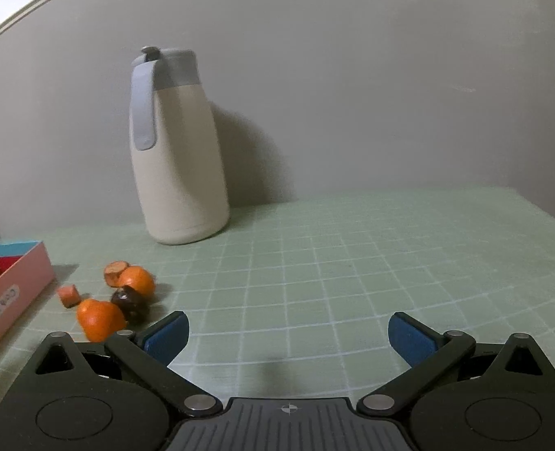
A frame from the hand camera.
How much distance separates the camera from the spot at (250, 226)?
0.450 m or so.

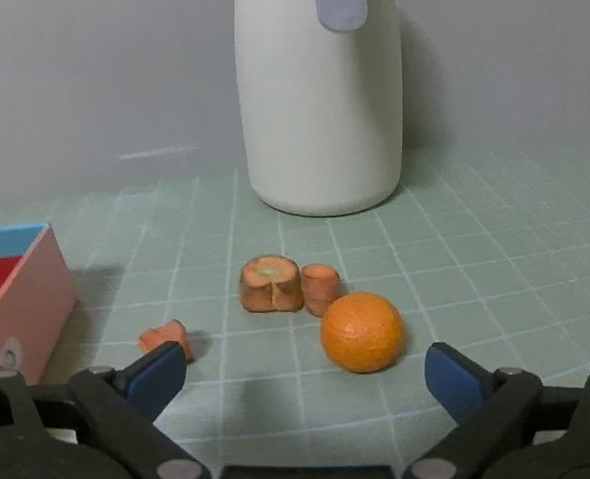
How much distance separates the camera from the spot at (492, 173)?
0.387 m or so.

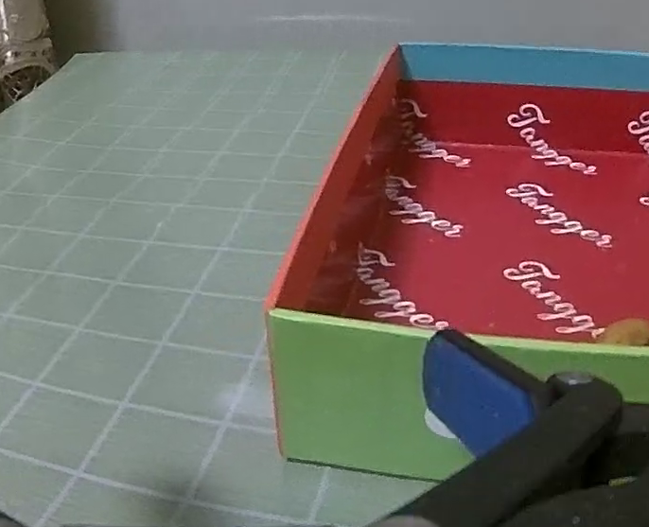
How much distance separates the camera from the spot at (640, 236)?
0.297 m or so.

